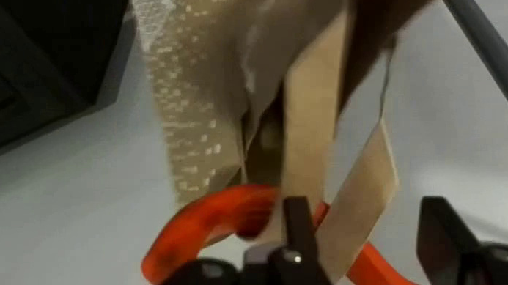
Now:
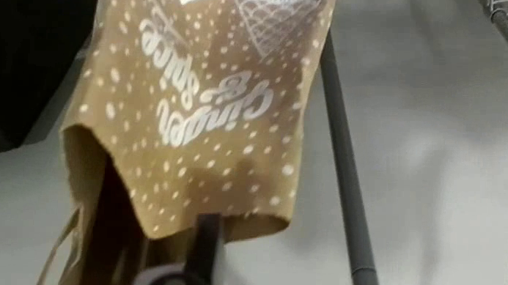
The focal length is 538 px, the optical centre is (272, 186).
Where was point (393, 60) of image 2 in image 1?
out of view
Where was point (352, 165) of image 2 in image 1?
[472, 2]
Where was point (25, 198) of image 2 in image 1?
[112, 156]
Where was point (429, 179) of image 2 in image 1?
out of view
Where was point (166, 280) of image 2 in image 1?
on the gripper
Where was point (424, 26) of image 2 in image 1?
out of view
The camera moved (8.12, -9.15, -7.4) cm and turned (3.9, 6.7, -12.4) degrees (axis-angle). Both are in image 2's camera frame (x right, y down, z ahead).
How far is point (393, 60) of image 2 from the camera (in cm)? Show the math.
Match in image 1: out of view, so can't triangulate
Depth by eye ≈ 118.2 cm
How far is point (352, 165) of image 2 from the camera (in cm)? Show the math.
Match in image 1: (472, 2)
Lens distortion: small
Without the rotation = (472, 2) rotated by (-3.9, -6.7, 12.4) degrees = (429, 86)
Shift in y = 86 - 165 = -79 px
Pixels from centre = 86 - 186 = -100 px
Depth = (focal length * move down - pixels from centre * move ahead) / shift = (538 * (-9.15) - (-100) * (-7.4)) / (-79) = (-4922.7 - 740) / (-79) = -5662.7 / (-79) = 71.7 cm
